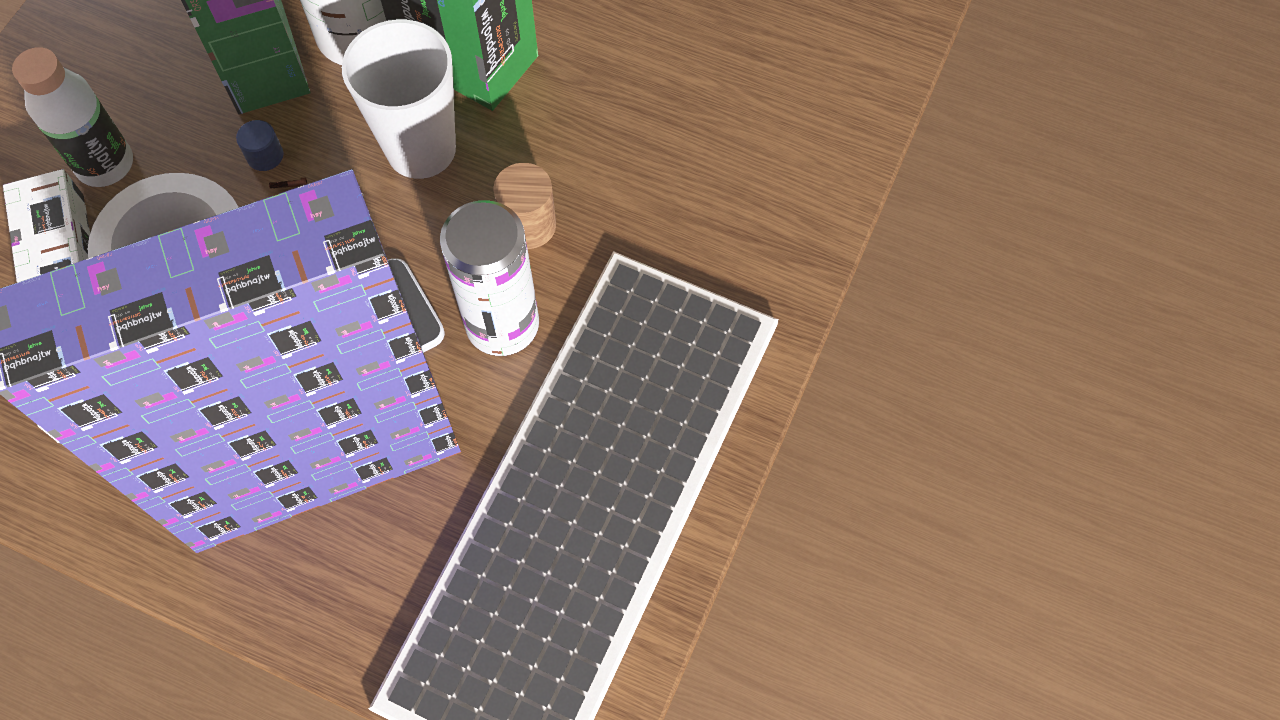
Calculate the distance from the bottle at pixel (72, 118) to the cylinder at pixel (259, 145).
Answer:
My estimate is 12.7 cm.
Camera distance of the bottle at pixel (72, 118)?
Answer:
Roughly 88.5 cm.
Judging by depth only, is the cup at pixel (402, 79) nearer to the viewer than the can at pixel (491, 276)? Write 1 for yes and 0 for no.
Answer:
0
Range to the spot at (253, 195)?
Answer:
Somewhere near 95.7 cm.
